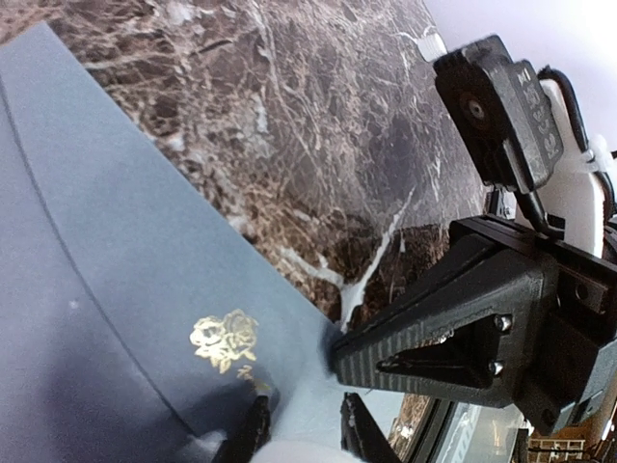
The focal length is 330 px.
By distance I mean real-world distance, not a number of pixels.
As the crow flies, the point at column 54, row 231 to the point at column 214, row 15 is 97 mm.
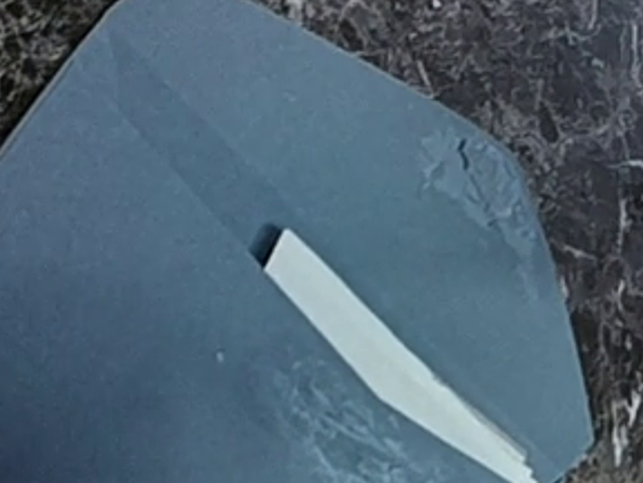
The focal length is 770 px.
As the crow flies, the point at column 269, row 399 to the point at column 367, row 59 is 105 mm.
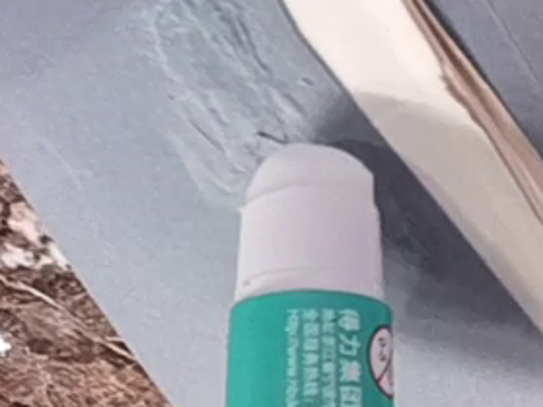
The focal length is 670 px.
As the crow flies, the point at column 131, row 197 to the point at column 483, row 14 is 80 mm.
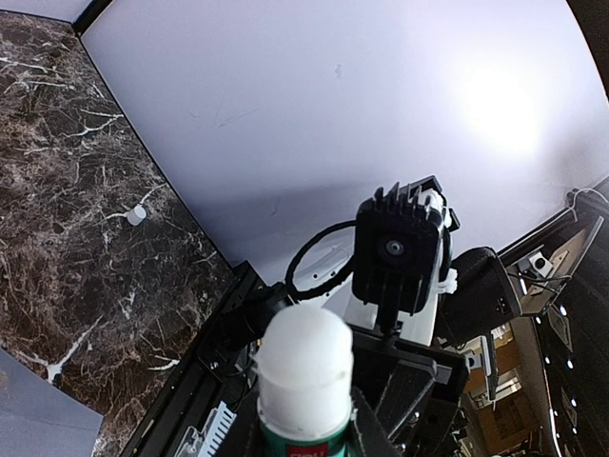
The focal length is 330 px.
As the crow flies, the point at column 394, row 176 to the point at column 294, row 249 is 260 mm.
